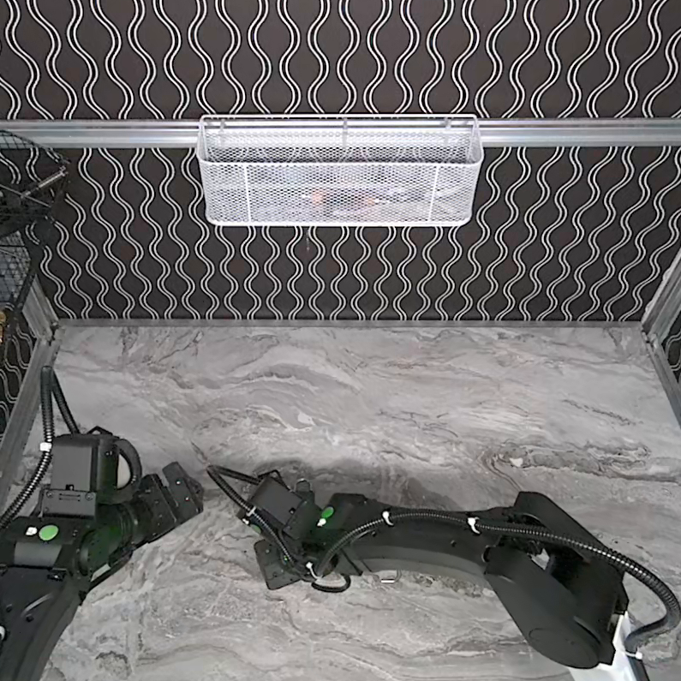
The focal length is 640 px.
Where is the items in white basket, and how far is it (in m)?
(313, 196), 0.975 m
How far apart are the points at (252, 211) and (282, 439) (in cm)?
36.8
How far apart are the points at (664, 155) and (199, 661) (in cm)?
101.6
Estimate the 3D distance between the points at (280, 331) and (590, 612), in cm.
81.0
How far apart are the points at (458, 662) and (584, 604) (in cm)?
36.5
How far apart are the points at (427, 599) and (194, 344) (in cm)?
61.5
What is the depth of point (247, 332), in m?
1.211
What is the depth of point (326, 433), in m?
1.066
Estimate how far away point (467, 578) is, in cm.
55.5
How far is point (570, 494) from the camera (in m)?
0.997
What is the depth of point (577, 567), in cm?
54.9
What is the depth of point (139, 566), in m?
0.925
